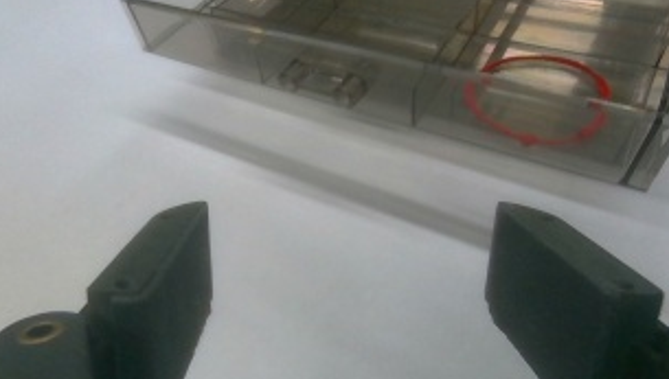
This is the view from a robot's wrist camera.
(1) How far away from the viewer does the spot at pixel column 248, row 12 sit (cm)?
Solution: 26 centimetres.
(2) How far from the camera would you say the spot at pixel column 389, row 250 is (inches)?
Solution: 8 inches.
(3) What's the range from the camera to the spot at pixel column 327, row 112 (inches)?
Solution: 10 inches.
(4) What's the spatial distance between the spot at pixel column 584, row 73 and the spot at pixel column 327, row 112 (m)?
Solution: 0.12 metres.
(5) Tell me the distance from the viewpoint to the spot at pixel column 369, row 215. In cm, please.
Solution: 21 centimetres.
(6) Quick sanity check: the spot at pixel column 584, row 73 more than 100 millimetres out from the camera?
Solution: Yes.
